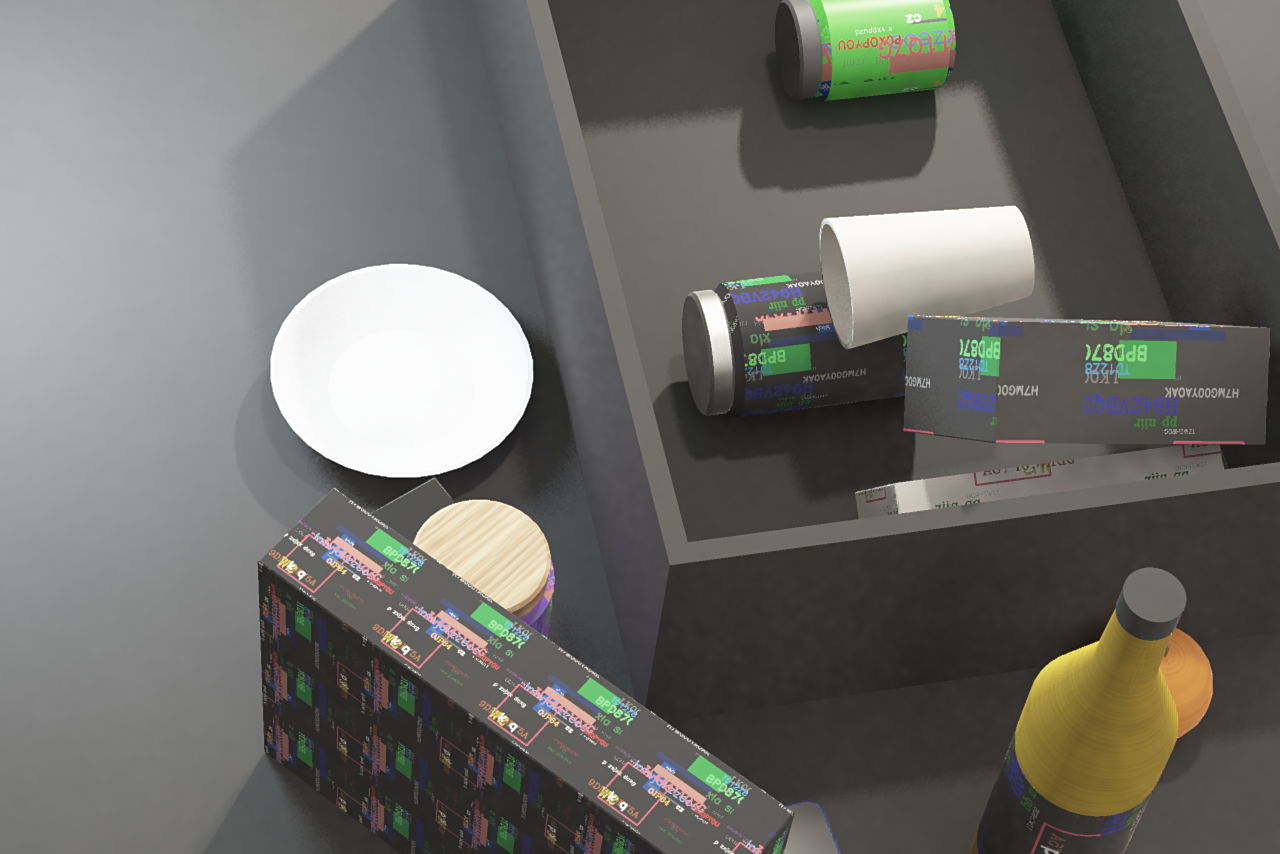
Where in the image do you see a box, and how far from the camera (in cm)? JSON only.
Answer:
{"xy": [1086, 381], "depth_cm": 164.1}

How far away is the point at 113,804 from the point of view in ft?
5.41

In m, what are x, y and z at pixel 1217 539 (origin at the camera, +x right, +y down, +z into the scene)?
(0.316, 0.062, 1.667)

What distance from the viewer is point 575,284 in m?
1.74

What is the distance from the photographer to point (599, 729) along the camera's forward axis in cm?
147.5

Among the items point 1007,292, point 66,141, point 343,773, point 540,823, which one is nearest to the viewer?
point 540,823

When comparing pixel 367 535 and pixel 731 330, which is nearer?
pixel 367 535

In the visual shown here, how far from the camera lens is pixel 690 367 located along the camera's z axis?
1.82 metres

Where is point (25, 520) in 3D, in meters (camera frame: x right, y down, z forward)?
(-0.353, 0.054, 1.747)

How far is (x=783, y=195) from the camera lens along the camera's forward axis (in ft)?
6.33

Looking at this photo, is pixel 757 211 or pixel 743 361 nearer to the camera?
pixel 743 361

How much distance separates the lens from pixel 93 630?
1.71m

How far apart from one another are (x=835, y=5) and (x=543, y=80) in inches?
10.17

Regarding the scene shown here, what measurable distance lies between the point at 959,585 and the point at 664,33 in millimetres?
515

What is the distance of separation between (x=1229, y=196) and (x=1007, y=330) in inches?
9.39

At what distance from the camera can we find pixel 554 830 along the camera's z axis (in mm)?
1500

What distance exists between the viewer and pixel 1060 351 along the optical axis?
1633 millimetres
